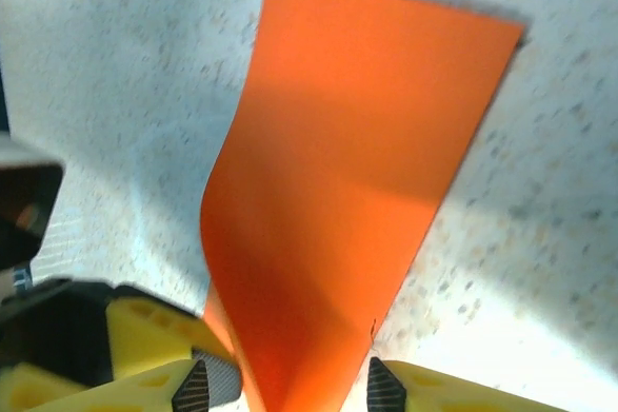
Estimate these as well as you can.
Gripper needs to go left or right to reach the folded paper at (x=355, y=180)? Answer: Right.
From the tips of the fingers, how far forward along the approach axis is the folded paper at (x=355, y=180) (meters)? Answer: 0.060 m.
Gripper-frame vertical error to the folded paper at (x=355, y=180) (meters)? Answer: Up by 0.026 m.
